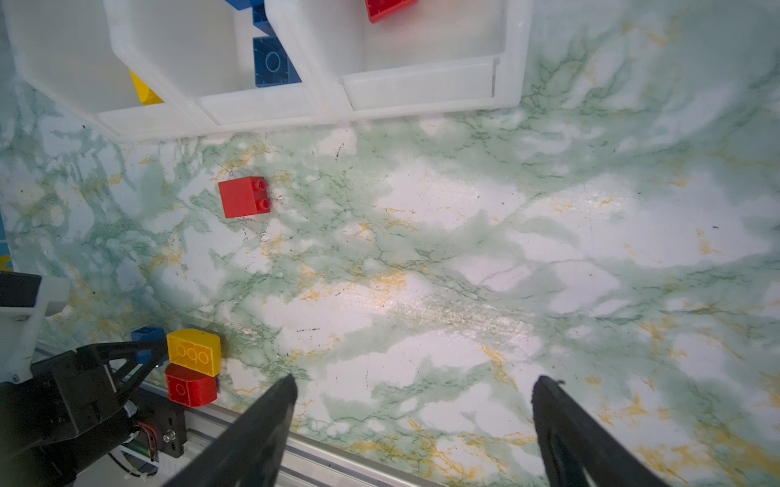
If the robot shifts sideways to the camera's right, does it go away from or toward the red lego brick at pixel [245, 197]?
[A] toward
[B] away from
B
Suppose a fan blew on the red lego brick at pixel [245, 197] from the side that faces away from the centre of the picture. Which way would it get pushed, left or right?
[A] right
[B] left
A
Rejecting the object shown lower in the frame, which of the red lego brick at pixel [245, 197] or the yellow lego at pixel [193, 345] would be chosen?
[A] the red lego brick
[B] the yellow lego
A
